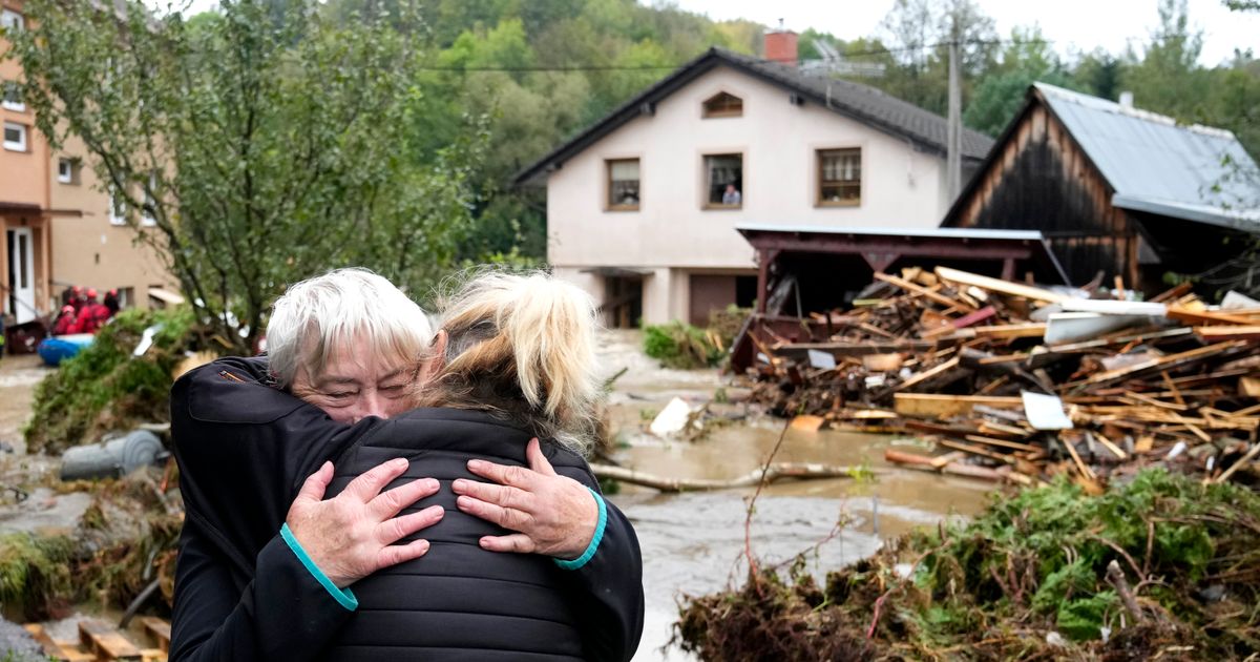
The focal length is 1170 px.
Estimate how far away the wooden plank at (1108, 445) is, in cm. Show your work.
Edge pixels: (1093, 432), (1126, 459)
Physical span ~ 44.5 cm
Apparent span = sqrt((1126 - 1093)**2 + (459 - 432)**2) = 43 px
Distance from the camera = focal length * physical span / apparent span = 1170 * 44.5 / 43 = 1210.8 cm
